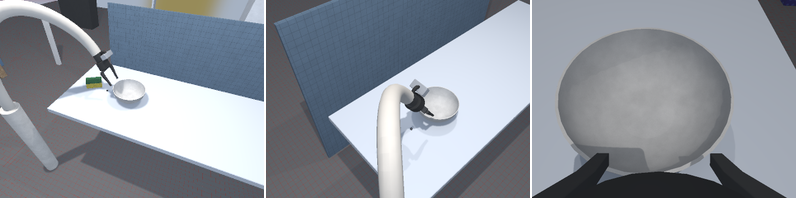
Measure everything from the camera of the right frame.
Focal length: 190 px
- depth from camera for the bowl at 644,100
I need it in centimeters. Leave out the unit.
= 26.5
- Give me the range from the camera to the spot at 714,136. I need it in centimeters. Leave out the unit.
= 19.5
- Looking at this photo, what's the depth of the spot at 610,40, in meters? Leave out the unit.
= 0.242
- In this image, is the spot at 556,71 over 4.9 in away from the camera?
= Yes.
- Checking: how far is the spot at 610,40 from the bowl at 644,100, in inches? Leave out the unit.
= 3.7
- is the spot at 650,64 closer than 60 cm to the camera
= Yes.
